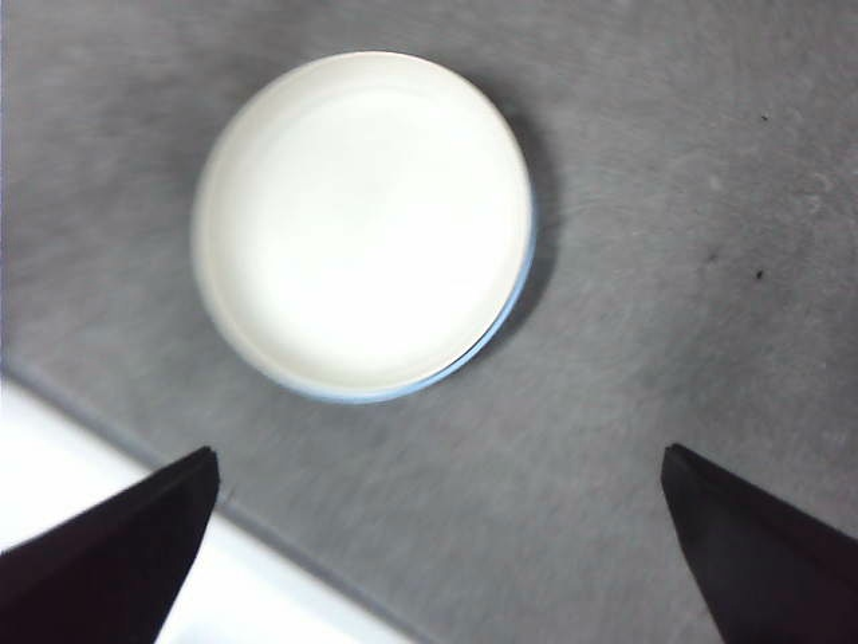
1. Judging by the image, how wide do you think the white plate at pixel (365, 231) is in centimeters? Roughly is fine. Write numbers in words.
twenty-one centimetres
